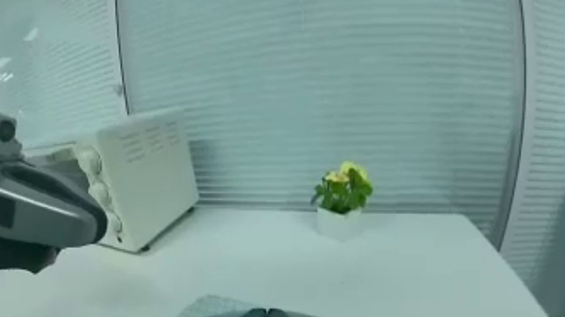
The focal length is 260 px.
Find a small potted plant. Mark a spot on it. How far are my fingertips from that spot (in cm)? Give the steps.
Where the fingertips would meet: pixel (249, 311), depth ≈ 10.7 cm
Small potted plant: pixel (343, 192), depth ≈ 45.7 cm
Forward = object depth - fingertip depth = 45.7 - 10.7 = 35.0 cm
Right of the fingertips ≈ 14.9 cm
Down from the fingertips ≈ -5.1 cm
Total distance = sqrt(forward^2 + right^2 + down^2) = sqrt(35.0^2 + 14.9^2 + (-5.1)^2) = 38.4 cm
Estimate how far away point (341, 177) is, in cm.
45.0
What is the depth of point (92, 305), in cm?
35.9
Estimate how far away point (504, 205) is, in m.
0.51
